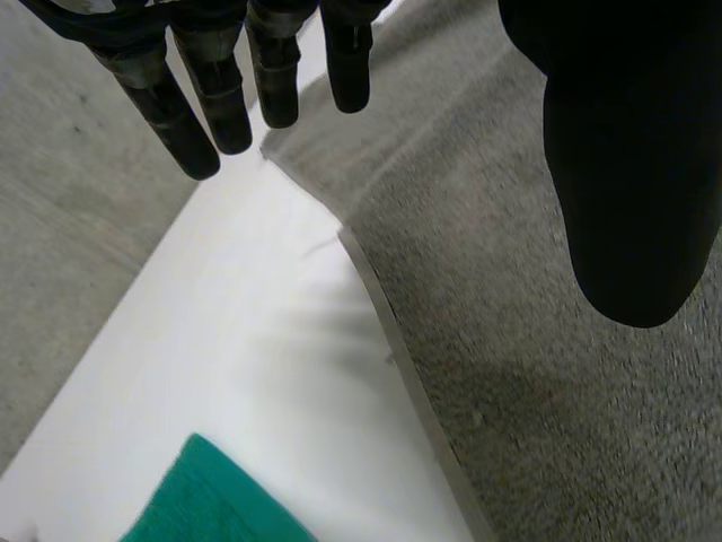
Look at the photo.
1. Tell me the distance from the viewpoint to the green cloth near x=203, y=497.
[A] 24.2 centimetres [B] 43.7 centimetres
[A]
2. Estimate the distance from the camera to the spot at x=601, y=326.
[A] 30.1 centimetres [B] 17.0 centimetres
[B]
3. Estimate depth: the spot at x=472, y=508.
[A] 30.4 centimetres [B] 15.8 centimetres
[B]
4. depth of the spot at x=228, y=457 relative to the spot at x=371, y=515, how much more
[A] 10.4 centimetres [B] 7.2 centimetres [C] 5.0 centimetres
[B]
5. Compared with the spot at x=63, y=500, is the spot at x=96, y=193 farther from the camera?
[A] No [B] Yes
[B]
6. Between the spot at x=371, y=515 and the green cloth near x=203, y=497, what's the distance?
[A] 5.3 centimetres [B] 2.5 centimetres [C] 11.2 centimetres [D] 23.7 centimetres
[C]
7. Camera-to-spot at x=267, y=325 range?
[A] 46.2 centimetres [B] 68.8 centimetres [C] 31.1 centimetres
[C]
